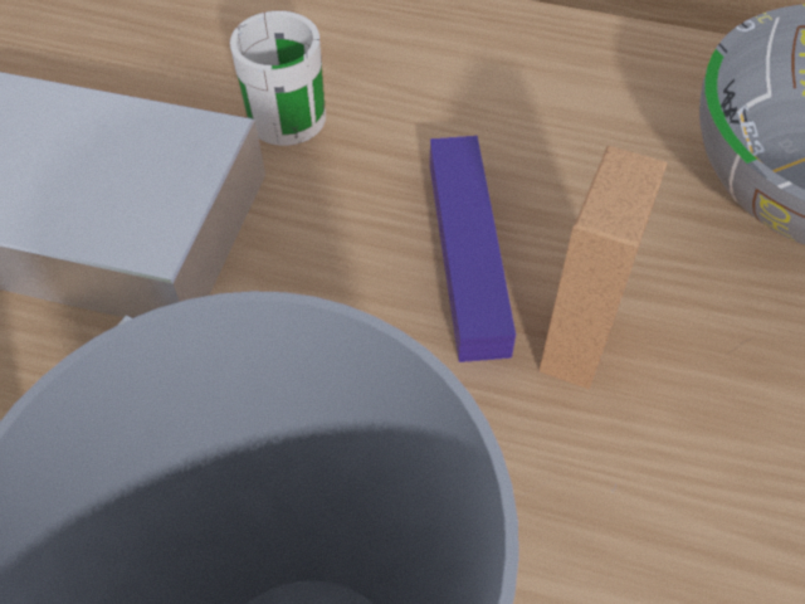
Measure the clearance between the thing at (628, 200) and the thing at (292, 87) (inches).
around 4.9 in
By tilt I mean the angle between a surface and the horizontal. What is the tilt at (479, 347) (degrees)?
around 90 deg
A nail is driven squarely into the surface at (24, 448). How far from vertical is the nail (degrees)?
around 89 deg
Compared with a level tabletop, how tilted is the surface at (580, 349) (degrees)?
around 90 deg
